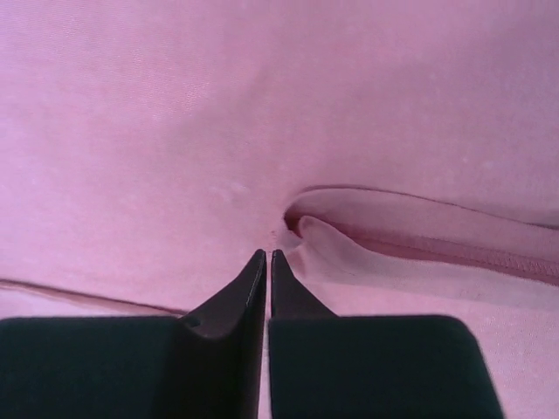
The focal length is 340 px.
How far from the camera would you say point [264, 111] is?
The camera is 15 cm from point [264, 111].
How far away does point [329, 24] sit from the point where this was shot?
It's roughly 13 cm from the lens.
Compared with point [479, 308], is point [442, 15] closer to the camera? (yes/no)
Yes
Camera-to-point [173, 216] range?
Somewhere near 19 cm.
How far does point [173, 216] sit from point [143, 154]?
~4 cm
Tell me how far into the scene point [408, 188] sits, measured from the camera.
The camera is 16 cm from point [408, 188].
Say whether point [143, 154] is located less than 30 cm from the camera that shot this. (yes/no)
Yes
how far is point [442, 15] from point [479, 308] in real life
Estimated: 14 cm.
